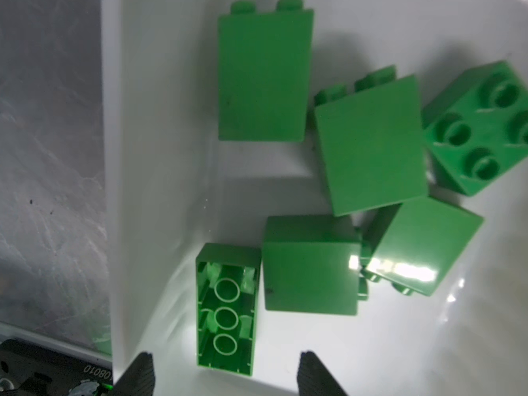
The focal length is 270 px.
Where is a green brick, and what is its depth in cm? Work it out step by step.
Position in the image: (486, 124)
Opposite edges: (447, 87), (508, 169)
Apparent size = sqrt((508 - 447)^2 + (169 - 87)^2) = 102 px
Actual size ≈ 3.5 cm
Distance = focal length * actual size / apparent size = 270 * 3.5 / 102 = 9.3 cm
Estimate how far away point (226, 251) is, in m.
0.137
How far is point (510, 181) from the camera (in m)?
0.111
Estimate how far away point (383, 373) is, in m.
0.149
